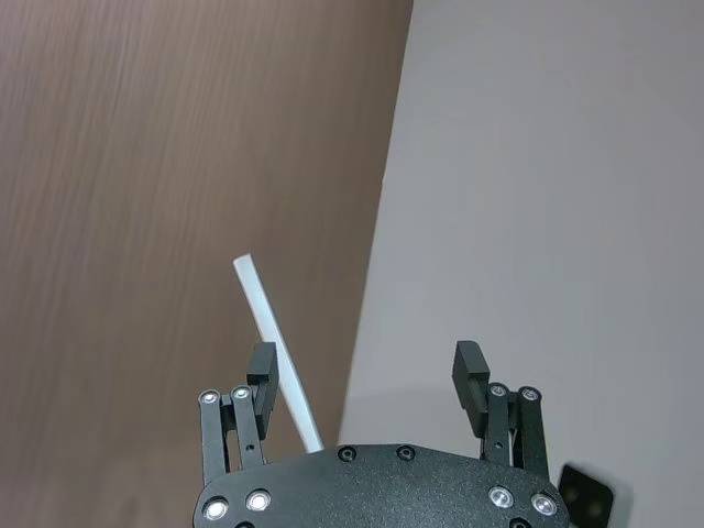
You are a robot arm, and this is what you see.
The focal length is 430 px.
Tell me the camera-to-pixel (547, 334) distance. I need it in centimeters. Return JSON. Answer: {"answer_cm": 52.9}
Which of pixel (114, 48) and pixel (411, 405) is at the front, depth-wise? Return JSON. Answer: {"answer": "pixel (114, 48)"}
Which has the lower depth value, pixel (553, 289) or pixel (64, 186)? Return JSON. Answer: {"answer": "pixel (64, 186)"}
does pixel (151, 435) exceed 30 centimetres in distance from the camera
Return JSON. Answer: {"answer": true}
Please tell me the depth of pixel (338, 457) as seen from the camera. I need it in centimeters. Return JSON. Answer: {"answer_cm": 12.2}
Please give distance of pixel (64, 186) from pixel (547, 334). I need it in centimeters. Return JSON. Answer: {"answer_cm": 52.6}
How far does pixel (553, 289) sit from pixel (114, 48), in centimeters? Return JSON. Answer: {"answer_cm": 52.6}
